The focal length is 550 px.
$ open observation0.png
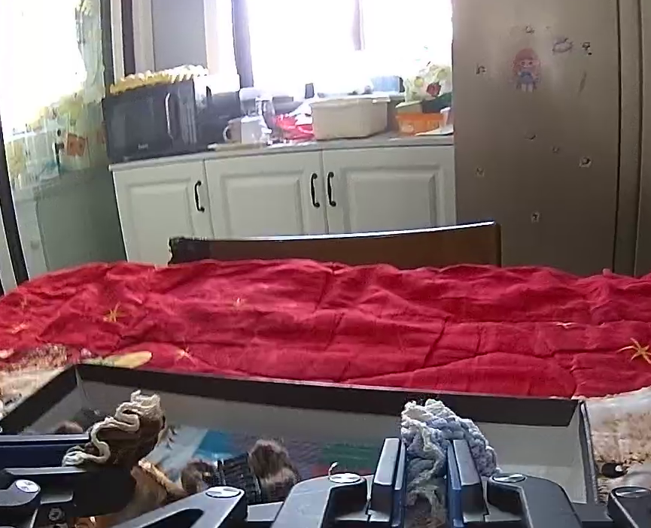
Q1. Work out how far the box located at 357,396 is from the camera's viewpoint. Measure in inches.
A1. ~11.1 inches.

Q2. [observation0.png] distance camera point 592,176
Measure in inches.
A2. ~46.4 inches.

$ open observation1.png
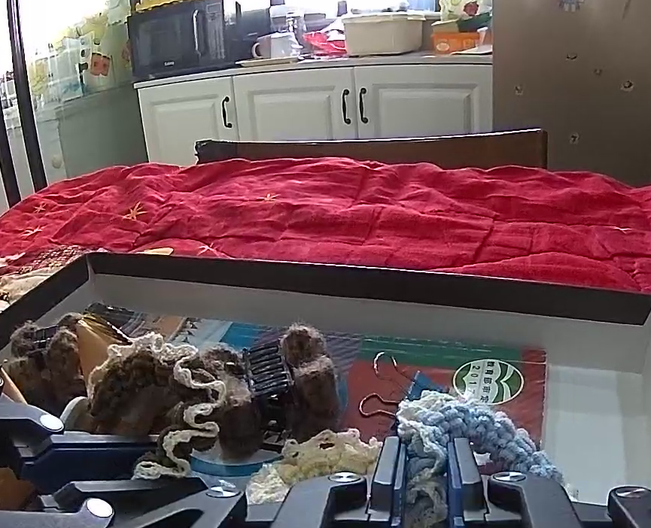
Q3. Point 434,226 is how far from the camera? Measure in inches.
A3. ~14.9 inches.

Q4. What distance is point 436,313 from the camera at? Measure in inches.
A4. ~9.7 inches.

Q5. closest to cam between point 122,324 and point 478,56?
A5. Point 122,324.

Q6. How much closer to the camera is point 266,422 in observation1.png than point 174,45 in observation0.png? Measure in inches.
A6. 80.9 inches.

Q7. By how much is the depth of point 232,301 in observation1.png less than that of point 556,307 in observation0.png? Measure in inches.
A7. 5.6 inches.

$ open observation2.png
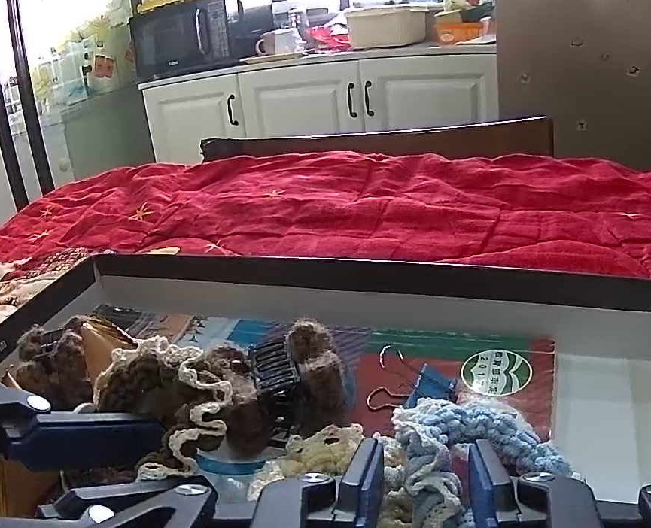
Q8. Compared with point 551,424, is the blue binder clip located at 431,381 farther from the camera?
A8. Yep.

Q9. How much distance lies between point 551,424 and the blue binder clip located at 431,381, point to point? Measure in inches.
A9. ~2.0 inches.

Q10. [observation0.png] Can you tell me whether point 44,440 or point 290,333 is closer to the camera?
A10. Point 44,440.

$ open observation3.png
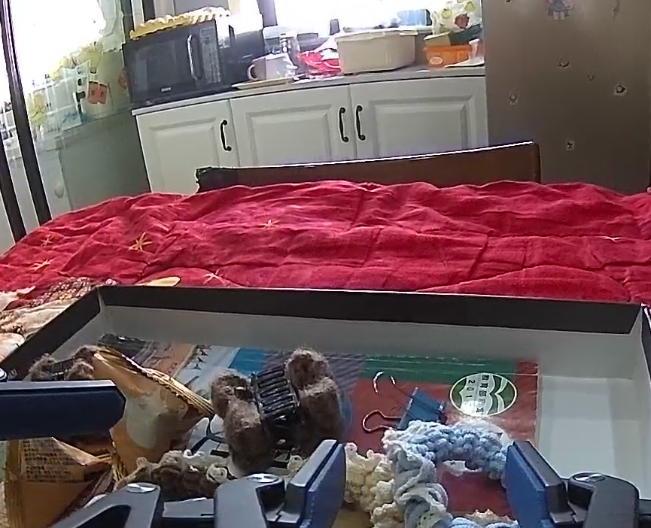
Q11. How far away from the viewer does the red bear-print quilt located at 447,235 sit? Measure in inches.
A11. ~16.3 inches.

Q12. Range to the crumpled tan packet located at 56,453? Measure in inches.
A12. ~8.0 inches.

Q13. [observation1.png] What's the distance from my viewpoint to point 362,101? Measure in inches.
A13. ~66.8 inches.

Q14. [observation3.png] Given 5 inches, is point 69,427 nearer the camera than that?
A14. Nope.

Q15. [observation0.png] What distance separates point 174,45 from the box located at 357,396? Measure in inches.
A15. ~91.1 inches.

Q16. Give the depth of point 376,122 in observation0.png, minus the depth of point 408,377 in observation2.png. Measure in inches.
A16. 62.5 inches.

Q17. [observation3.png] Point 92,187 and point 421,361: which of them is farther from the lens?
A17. Point 92,187.

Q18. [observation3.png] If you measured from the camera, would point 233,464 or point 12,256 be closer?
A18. Point 233,464.

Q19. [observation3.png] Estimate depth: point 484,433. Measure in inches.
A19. ~7.4 inches.

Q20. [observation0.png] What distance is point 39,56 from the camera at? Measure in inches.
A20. ~73.7 inches.

